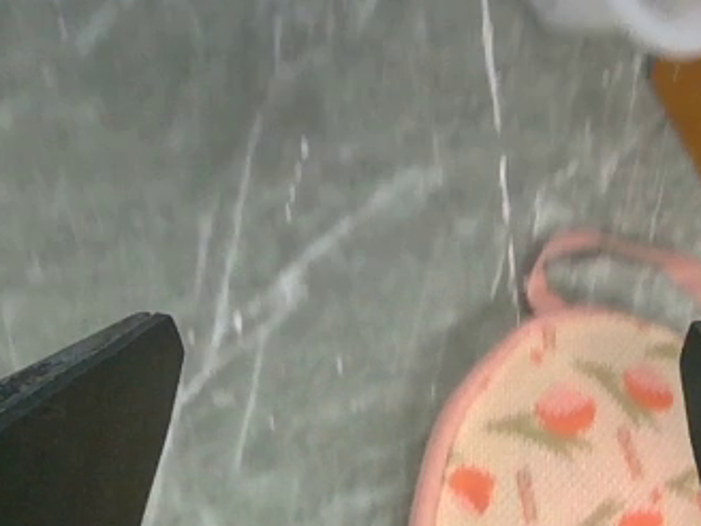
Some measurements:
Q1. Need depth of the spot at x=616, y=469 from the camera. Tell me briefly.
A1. It's about 39.3 centimeters away.

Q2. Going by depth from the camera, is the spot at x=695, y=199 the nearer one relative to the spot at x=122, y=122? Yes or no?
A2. no

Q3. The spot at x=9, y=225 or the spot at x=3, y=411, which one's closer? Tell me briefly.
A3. That would be the spot at x=3, y=411.

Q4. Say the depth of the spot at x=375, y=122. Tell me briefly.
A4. Somewhere near 43.1 centimeters.

